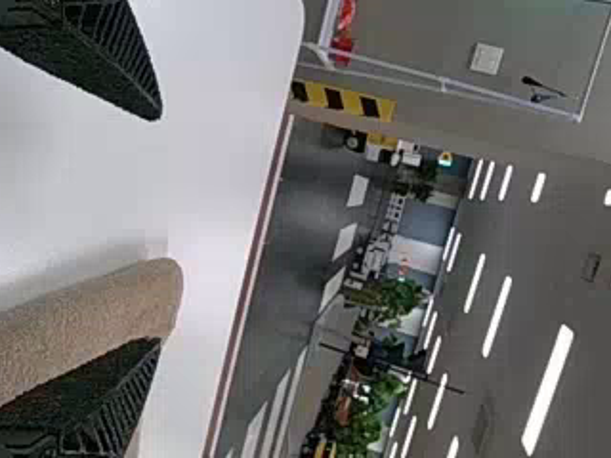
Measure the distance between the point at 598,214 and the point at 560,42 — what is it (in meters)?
2.616

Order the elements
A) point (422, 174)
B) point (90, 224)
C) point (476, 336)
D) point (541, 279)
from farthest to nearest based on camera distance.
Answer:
point (422, 174) → point (476, 336) → point (541, 279) → point (90, 224)

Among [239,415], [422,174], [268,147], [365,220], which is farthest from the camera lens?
[422,174]

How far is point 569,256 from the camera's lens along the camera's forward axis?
409.4cm

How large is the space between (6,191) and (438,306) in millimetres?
11727

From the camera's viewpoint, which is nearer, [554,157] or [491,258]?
[554,157]

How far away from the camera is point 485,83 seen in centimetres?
187.2

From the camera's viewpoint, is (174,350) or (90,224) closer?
(90,224)

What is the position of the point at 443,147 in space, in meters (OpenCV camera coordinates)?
(0.865, -0.507, 2.529)

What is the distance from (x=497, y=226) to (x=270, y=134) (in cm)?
787.9

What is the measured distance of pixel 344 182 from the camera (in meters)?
6.146

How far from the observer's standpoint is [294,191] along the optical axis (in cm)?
399.0

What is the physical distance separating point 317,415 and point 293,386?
3.882 meters

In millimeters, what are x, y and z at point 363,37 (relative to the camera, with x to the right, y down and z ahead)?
(288, -942, 2004)

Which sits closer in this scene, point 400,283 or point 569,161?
point 569,161

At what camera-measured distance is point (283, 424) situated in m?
6.143

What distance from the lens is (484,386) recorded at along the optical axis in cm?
570.4

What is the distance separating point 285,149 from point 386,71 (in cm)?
138.2

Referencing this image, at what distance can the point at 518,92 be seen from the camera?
1837mm

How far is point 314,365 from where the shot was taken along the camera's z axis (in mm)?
7341

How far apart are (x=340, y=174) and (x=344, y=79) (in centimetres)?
368.8

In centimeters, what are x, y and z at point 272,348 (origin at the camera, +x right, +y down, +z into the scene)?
(-36.9, 134.8, 470.3)

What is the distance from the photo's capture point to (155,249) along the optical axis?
38.8cm
